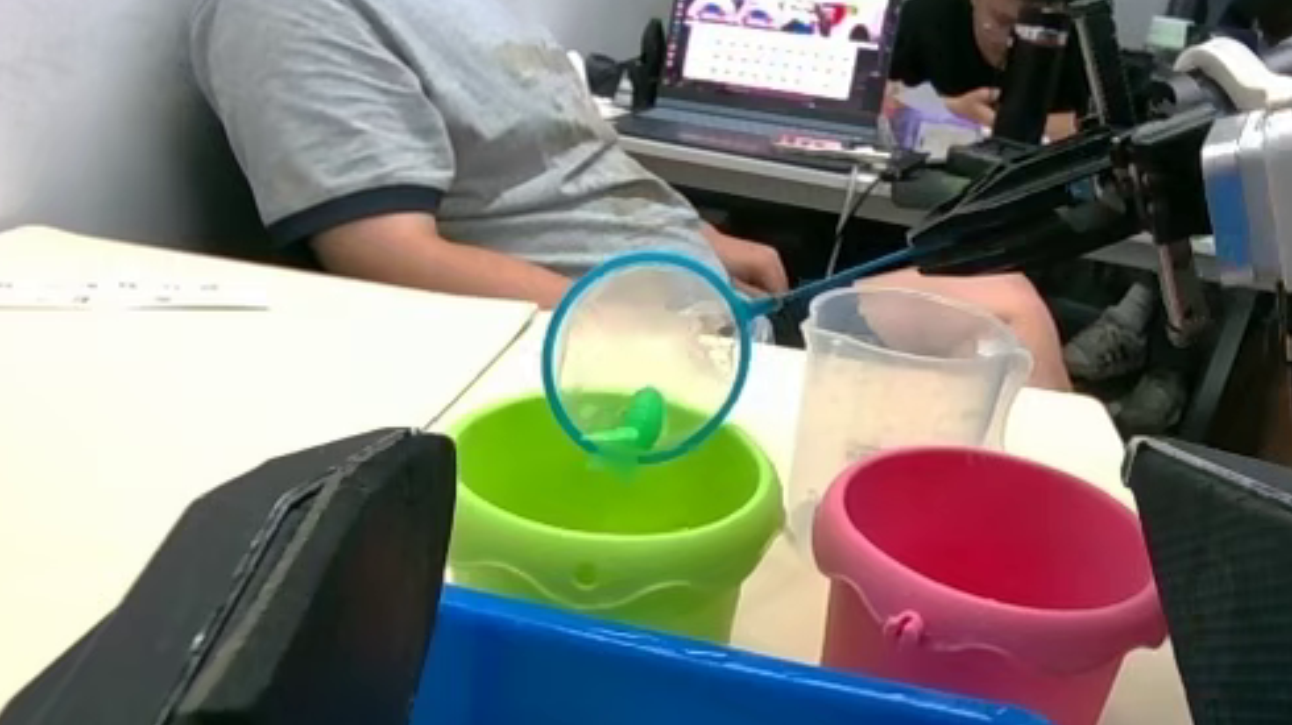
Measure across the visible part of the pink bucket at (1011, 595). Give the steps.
Actual size ≈ 10.2 cm
Endpoints: (818, 519), (1144, 648)
Apparent size = √((1144 - 818)² + (648 - 519)²) = 351 px
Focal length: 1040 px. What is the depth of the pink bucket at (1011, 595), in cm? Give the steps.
Distance from the camera = focal length × actual size / apparent size = 1040 × 10.2 / 351 = 30.2 cm
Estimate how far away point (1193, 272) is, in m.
0.362
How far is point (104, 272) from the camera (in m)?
0.712
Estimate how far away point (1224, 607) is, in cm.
8.2
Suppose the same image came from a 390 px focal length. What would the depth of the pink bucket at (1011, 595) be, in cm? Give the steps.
Distance from the camera = focal length × actual size / apparent size = 390 × 10.2 / 351 = 11.3 cm
